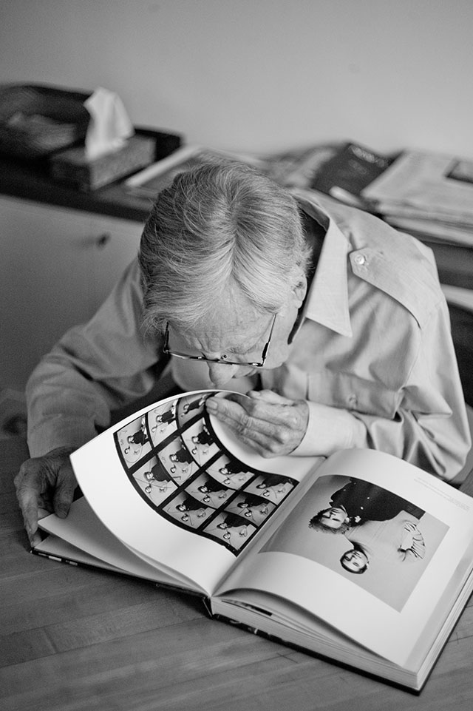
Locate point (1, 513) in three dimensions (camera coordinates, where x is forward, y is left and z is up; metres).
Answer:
(1.07, 0.32, -0.22)

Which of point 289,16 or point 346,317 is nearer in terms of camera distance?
point 346,317

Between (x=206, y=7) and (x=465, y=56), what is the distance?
704 millimetres

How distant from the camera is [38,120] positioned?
2.19 m

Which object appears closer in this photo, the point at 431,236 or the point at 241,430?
the point at 241,430

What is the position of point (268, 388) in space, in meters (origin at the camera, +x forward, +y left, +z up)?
(1.38, -0.06, -0.06)

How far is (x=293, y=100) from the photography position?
7.03 feet

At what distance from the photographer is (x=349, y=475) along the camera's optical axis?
1021 millimetres

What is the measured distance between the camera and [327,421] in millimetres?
1173

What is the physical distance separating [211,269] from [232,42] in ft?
4.46

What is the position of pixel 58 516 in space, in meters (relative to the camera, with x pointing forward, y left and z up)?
(1.01, 0.23, -0.21)

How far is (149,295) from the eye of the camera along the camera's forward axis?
41.3 inches

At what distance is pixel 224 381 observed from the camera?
45.7 inches

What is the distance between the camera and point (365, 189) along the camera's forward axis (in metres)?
1.89

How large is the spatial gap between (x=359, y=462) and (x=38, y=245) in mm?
1337

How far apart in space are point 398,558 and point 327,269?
1.62 feet

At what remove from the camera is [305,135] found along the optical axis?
2.17m

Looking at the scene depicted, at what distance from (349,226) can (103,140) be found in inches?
40.5

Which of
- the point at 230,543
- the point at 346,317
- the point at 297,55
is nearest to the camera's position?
the point at 230,543

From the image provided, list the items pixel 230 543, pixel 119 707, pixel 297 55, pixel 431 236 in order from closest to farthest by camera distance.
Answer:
1. pixel 119 707
2. pixel 230 543
3. pixel 431 236
4. pixel 297 55

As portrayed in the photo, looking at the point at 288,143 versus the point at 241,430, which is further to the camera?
the point at 288,143

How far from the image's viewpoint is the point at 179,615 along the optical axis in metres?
0.91

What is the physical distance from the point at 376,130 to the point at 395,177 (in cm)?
25
